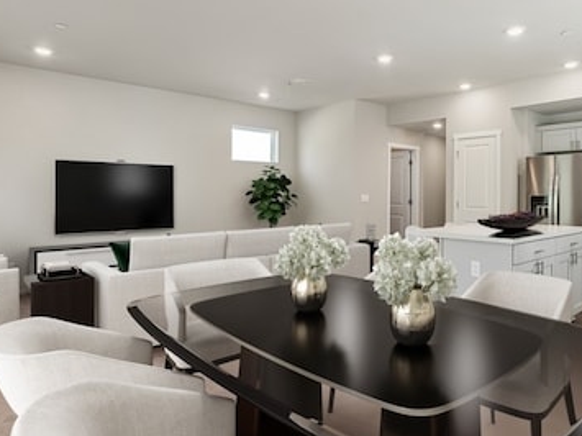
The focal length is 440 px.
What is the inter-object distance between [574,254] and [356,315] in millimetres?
3210

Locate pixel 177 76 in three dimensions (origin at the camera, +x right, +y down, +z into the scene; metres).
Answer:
(-1.39, -1.83, 5.96)

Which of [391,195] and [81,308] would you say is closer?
[81,308]

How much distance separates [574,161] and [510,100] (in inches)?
45.3

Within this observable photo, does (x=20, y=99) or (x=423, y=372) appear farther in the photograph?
(x=20, y=99)

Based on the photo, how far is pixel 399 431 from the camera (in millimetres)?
927

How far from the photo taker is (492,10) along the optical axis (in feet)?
10.8

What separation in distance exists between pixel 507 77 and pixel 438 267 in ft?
16.3

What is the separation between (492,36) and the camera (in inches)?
151

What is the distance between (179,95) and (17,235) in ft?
8.93

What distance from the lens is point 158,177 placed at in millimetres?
6711

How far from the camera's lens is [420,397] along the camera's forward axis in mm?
1027

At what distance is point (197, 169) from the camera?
711 cm

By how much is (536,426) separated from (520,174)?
17.3 feet

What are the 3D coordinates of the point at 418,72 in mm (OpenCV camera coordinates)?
(1591, -1793, 5187)

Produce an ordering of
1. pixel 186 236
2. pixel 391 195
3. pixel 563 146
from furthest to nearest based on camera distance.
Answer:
1. pixel 391 195
2. pixel 563 146
3. pixel 186 236

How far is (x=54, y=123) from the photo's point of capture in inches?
238

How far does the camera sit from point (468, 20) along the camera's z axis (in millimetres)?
3523

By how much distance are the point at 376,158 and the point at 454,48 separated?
2921 millimetres

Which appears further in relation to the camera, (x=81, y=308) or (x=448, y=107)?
(x=448, y=107)

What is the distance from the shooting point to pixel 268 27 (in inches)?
158

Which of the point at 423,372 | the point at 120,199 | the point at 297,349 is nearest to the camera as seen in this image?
the point at 423,372

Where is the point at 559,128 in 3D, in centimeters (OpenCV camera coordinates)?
(359, -119, 531)
